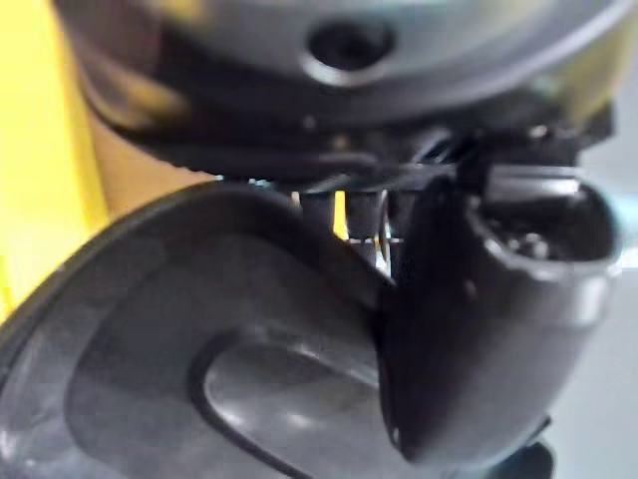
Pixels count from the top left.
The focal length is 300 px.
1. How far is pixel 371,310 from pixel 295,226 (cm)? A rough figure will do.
approx. 3 centimetres
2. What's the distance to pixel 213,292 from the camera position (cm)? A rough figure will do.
approx. 9 centimetres
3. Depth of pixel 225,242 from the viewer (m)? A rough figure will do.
approx. 0.09 metres
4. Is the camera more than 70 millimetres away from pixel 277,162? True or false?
false
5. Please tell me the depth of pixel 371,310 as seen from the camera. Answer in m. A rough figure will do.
approx. 0.09 metres
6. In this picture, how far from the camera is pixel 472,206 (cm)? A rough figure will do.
approx. 5 centimetres
